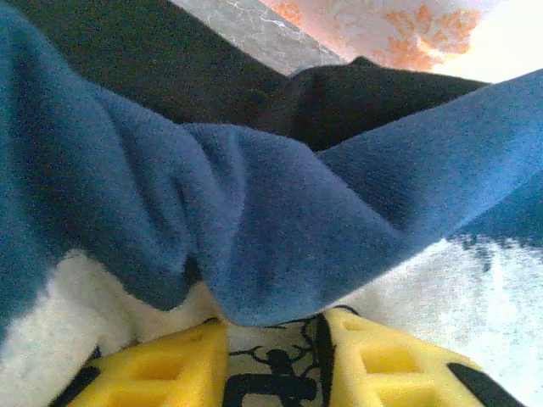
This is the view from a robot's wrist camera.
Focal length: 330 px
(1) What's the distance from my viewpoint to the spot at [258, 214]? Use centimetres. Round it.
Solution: 7 cm.
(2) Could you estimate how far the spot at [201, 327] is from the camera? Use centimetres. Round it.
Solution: 8 cm.
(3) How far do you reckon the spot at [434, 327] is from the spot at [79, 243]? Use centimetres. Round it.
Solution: 9 cm.
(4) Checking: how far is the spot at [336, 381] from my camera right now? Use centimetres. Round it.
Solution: 6 cm.
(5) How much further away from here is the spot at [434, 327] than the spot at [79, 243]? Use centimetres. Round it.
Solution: 3 cm.
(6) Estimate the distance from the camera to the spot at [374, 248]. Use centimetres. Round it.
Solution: 7 cm.
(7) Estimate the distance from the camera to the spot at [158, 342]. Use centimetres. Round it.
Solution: 8 cm.
